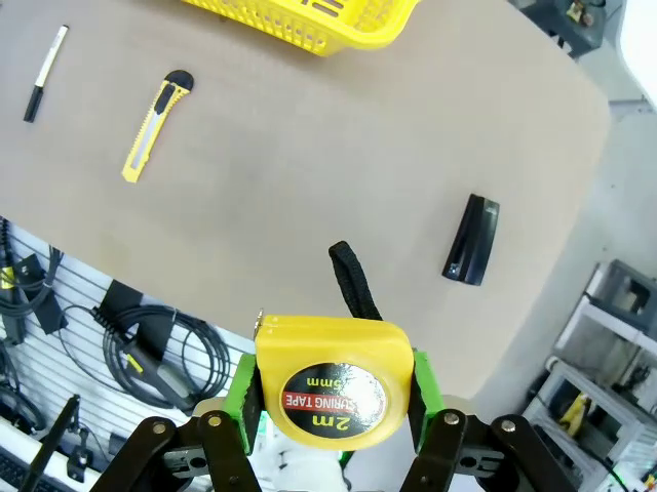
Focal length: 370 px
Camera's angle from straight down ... 16 degrees
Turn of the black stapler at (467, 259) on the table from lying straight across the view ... 73 degrees
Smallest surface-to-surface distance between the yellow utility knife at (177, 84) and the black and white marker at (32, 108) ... 6.3 inches
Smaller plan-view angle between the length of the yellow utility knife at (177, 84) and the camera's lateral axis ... 56 degrees
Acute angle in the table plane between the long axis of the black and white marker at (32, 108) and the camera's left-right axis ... 68 degrees
